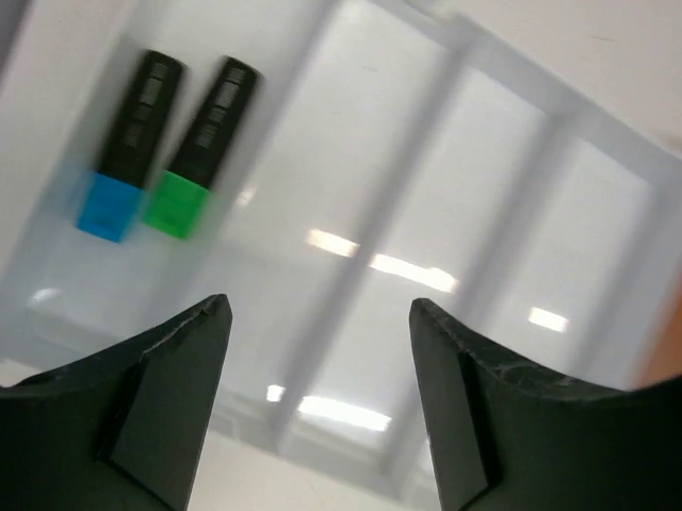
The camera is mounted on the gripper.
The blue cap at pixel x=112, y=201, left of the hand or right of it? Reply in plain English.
Relative to the end effector, the blue cap at pixel x=112, y=201 falls on the left.
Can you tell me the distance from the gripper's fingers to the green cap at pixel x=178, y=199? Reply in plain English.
The separation between the fingertips and the green cap at pixel x=178, y=199 measures 4.5 inches.
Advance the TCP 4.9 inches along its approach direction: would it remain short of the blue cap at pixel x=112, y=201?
no
